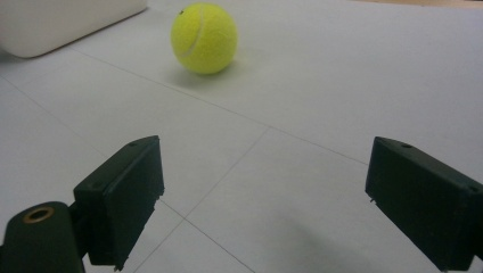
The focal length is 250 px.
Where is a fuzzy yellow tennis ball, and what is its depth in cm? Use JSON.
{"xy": [203, 31], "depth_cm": 21.8}
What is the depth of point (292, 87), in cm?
22.9
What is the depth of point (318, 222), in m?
0.135
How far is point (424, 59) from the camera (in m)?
0.237
